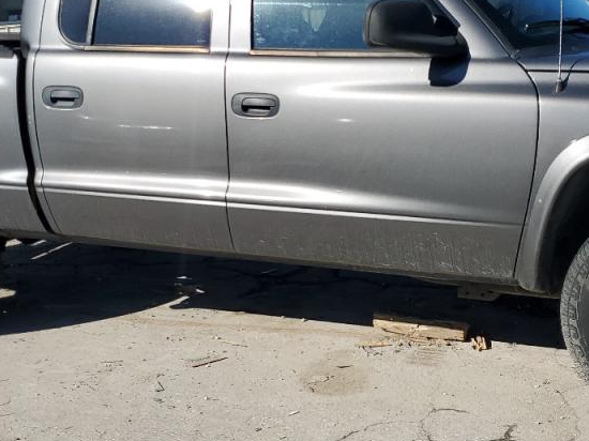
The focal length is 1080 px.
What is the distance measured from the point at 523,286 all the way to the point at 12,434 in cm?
207

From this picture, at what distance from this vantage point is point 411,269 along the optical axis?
168 inches

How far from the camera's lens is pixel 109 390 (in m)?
4.62

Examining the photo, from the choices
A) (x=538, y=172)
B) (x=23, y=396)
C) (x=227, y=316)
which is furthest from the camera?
(x=227, y=316)

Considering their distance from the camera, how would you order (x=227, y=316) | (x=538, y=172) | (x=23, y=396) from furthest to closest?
(x=227, y=316), (x=23, y=396), (x=538, y=172)

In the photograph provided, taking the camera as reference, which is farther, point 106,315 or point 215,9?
point 106,315

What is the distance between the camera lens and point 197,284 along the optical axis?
614cm

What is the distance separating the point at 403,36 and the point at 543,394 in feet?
5.06

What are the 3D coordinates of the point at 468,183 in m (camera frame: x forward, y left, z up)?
(4.02, -0.66, 0.14)

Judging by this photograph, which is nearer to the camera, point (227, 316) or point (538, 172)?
point (538, 172)

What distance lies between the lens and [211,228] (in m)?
4.62

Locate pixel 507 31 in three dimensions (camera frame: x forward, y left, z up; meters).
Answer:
(4.13, -0.82, 0.73)

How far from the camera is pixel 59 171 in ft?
16.1

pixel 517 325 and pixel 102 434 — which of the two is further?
pixel 517 325

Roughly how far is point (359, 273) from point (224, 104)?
199 cm

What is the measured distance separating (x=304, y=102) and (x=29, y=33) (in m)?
1.45

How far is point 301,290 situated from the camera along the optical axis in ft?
19.3

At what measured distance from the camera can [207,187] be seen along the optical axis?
15.0ft

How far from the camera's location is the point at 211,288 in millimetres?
6032

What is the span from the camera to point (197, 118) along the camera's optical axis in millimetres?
4542

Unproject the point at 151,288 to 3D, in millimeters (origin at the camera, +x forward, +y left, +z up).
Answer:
(6133, 805, -387)

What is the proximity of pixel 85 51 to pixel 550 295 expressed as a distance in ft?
7.50

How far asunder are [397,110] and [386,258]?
59cm
